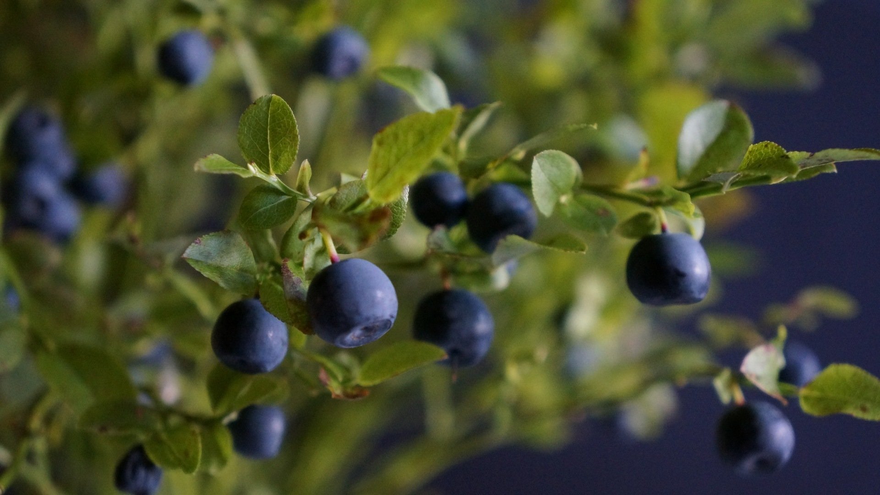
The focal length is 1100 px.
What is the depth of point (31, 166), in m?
0.156
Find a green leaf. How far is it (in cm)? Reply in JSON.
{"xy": [85, 375], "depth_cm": 12.9}
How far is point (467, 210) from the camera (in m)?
0.116
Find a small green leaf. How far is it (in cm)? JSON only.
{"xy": [406, 151], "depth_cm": 9.6}
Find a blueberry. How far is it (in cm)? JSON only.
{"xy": [351, 303], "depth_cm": 9.6}
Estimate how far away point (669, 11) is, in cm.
19.1
